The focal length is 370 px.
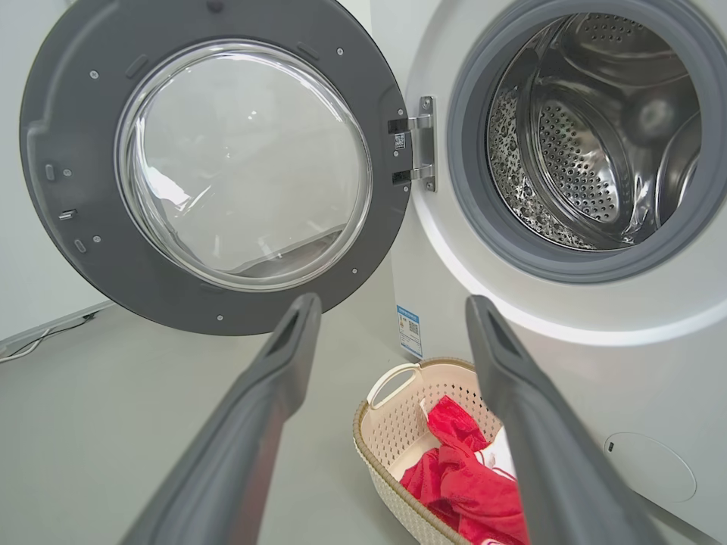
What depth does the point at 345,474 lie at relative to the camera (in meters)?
0.60

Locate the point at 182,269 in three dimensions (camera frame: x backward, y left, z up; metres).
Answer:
(-0.476, 0.228, 0.003)

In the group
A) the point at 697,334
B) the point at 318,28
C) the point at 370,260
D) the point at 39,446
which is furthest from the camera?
the point at 39,446

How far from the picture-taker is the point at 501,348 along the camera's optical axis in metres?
0.10

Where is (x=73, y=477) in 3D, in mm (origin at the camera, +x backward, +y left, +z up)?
(-650, 530, -373)

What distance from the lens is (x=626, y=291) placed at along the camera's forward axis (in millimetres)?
427

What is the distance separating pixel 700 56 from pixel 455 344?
0.49 m

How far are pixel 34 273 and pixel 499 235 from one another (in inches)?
49.06

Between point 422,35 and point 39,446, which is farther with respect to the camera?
point 39,446

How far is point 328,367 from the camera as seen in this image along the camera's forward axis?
2.846 feet

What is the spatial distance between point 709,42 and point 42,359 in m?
1.49

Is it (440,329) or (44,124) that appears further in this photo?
(440,329)

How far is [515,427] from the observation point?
78 millimetres

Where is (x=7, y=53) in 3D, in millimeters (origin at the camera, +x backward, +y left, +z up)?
(-894, 835, 516)

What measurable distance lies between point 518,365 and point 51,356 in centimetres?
137.5

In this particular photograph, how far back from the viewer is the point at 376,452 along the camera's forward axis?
55.3cm

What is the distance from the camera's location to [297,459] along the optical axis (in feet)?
2.09

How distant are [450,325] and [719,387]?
0.37 m

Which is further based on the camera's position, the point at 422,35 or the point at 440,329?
the point at 440,329

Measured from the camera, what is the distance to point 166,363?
951 mm

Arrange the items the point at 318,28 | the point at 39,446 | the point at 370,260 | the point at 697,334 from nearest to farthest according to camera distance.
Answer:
the point at 697,334, the point at 318,28, the point at 370,260, the point at 39,446

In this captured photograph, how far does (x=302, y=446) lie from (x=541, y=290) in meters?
0.49

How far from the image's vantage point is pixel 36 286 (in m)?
1.07
